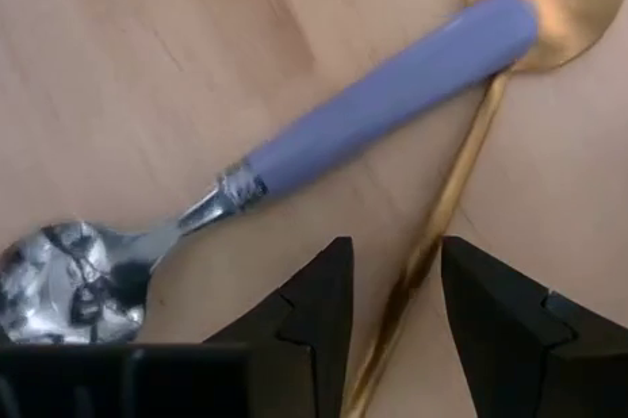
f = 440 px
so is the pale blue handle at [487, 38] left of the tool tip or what No.
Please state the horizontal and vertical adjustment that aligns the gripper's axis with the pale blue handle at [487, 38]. Right: 2.3 cm, then up: 4.9 cm.
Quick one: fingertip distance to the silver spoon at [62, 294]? 8.3 cm.
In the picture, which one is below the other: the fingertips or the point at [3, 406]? The point at [3, 406].
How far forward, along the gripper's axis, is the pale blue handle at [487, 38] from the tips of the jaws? 2.6 cm.
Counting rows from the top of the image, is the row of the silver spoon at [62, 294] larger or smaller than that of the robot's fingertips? Larger.
